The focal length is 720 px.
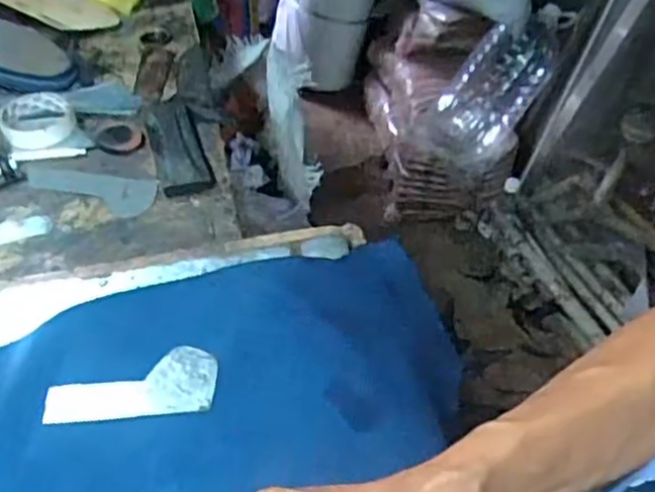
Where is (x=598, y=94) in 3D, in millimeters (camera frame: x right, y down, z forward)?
(674, -377, 1832)

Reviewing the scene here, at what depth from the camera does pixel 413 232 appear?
1.910 meters

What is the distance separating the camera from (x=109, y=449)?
0.536 meters

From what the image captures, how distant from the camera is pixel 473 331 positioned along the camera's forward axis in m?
1.813

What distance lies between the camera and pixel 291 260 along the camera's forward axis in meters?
0.639

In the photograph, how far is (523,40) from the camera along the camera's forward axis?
5.851 ft

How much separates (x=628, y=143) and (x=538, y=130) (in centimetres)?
21.6

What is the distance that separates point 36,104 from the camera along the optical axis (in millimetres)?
852

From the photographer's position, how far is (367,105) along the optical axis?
2333mm

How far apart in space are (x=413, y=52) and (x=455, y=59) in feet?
0.387

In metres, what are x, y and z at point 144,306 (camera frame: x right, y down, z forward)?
(-0.158, 0.052, 0.608)

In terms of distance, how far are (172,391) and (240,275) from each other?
0.398 ft

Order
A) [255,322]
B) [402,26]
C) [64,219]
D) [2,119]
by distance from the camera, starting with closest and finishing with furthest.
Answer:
1. [255,322]
2. [64,219]
3. [2,119]
4. [402,26]

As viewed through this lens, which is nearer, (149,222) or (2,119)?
(149,222)

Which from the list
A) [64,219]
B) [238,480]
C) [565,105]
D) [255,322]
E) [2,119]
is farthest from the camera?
[565,105]

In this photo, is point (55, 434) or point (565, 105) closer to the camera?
point (55, 434)

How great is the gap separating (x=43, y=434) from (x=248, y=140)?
0.794 metres

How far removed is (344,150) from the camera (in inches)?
88.84

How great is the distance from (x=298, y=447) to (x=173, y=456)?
0.311ft

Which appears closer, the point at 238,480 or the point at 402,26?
the point at 238,480

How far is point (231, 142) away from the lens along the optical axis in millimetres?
1248

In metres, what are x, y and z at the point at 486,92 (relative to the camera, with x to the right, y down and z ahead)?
(0.402, -0.389, 1.850)

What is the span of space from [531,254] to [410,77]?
24.40 inches
